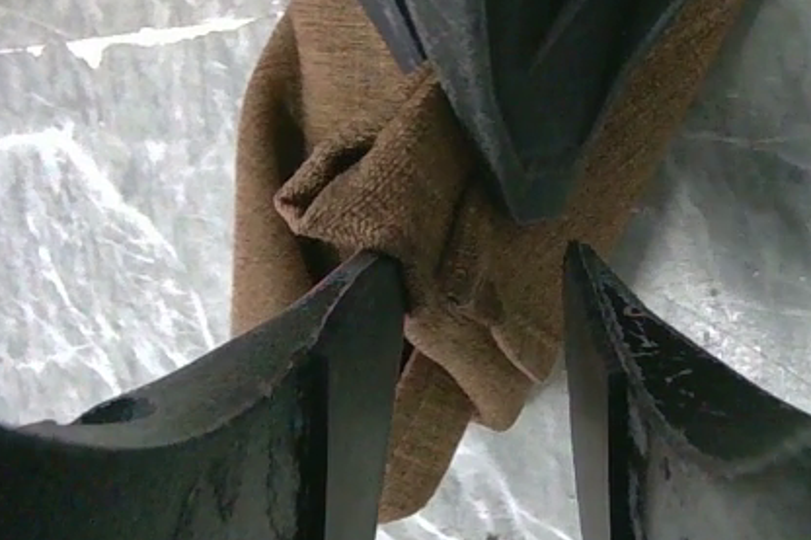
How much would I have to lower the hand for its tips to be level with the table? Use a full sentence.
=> To bring its tips level with the table, the hand must descend 44 mm.
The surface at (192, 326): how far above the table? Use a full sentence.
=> Relative to the table, the height of the surface at (192, 326) is 0 mm.
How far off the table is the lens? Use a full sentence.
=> The lens's height over the table is 162 mm.
